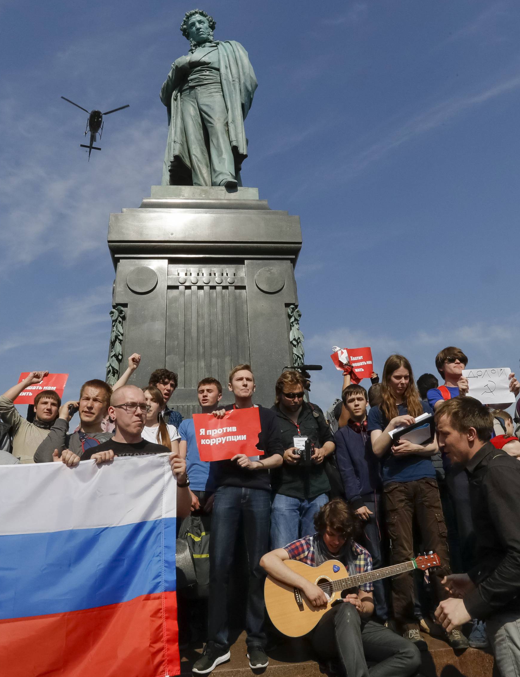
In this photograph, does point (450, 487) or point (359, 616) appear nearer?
point (359, 616)

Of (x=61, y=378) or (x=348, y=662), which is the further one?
(x=61, y=378)

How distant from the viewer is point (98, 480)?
3.84m

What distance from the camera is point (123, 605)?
3.61 m

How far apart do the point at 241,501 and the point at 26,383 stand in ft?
8.11

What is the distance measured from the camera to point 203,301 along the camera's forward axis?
8.16 metres

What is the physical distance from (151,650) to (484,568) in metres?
2.02

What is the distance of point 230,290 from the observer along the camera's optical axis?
8.24 meters

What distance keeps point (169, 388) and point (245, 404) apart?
1.05 metres

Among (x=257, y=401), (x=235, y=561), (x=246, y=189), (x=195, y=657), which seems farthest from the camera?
(x=246, y=189)

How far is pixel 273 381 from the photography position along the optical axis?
7.62 metres

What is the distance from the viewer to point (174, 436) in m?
5.25

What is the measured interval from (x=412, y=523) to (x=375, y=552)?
1.31 feet

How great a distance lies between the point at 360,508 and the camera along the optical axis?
492cm

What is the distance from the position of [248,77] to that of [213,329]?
5.07 meters

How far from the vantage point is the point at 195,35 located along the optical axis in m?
10.6

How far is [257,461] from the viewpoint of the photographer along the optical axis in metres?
4.61

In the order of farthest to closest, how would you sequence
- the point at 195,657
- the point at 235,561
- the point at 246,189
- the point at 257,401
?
1. the point at 246,189
2. the point at 257,401
3. the point at 235,561
4. the point at 195,657

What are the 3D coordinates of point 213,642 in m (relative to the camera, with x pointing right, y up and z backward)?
(-0.32, -2.10, -4.06)

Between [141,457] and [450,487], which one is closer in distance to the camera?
[141,457]

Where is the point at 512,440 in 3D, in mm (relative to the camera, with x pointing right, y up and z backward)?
(1772, -715, -4094)

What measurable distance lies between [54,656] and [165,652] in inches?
25.2

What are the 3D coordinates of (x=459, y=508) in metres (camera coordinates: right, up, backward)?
(1.63, -1.39, -4.78)
